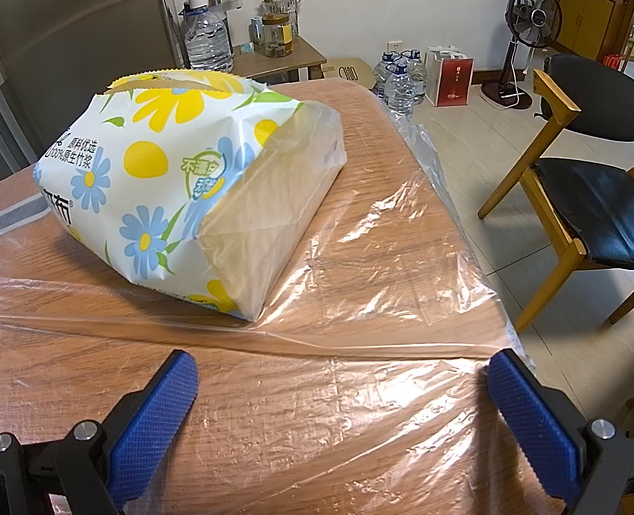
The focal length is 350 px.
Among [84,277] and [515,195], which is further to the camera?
[515,195]

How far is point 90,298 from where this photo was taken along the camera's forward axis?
13.3 cm

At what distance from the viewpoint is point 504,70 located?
1646 mm

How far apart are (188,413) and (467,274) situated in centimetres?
11.4

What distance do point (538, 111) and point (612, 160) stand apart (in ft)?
1.79

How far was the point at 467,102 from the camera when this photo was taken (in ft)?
5.57

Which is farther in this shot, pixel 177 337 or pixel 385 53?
pixel 385 53

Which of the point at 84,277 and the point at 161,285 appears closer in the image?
the point at 161,285

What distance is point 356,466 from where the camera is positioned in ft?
0.30

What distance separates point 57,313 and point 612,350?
1335mm

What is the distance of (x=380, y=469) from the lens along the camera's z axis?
3.55 inches

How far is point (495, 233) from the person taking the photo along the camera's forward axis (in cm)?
114.7

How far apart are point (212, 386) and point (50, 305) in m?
0.10

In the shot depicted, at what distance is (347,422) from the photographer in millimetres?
100

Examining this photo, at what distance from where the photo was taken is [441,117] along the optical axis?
5.253ft

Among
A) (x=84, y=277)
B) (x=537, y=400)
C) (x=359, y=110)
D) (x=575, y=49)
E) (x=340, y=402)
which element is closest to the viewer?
(x=537, y=400)

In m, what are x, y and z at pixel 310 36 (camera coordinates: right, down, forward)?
(-0.048, -1.007, 1.372)

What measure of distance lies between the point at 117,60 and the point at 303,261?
797mm

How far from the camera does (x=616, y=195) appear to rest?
0.70m

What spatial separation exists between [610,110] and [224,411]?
1.05 meters

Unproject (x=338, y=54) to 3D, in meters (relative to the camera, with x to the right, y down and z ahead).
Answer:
(0.087, -0.980, 1.495)

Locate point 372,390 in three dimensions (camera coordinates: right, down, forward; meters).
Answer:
(0.017, 0.042, 0.105)

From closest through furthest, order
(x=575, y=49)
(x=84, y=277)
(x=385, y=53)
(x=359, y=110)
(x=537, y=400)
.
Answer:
(x=537, y=400), (x=84, y=277), (x=359, y=110), (x=385, y=53), (x=575, y=49)
